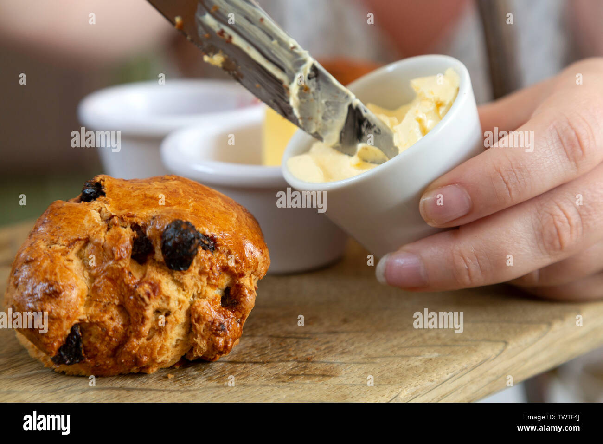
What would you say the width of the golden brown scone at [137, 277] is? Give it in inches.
Approx. 2.7 inches.
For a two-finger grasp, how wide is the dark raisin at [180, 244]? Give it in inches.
Approx. 0.4 inches.
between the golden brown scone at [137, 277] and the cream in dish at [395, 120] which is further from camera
The cream in dish.
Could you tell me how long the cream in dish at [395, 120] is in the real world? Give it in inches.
Approx. 2.2 inches.
